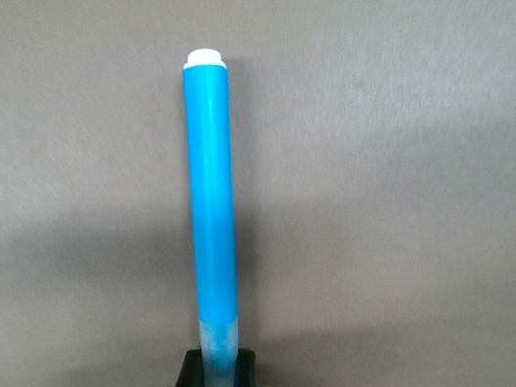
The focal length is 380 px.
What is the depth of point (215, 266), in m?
0.130
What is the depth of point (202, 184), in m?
0.123
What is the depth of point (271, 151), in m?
0.145
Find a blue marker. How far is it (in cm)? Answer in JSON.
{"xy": [205, 72], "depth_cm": 11.5}
